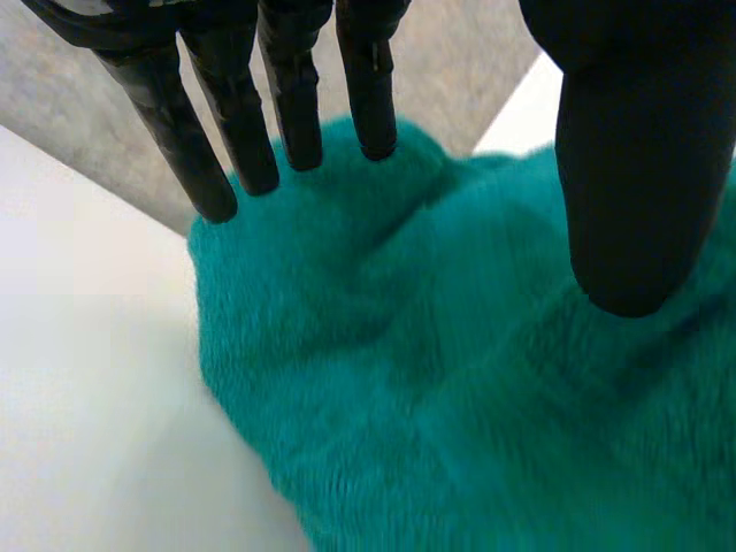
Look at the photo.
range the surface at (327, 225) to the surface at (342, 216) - 8 millimetres
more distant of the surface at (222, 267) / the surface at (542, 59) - the surface at (542, 59)
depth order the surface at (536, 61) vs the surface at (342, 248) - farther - the surface at (536, 61)
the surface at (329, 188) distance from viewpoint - 212 millimetres
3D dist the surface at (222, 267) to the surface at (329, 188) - 62 millimetres
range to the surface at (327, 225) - 211 millimetres
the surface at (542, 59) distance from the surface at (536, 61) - 12 millimetres
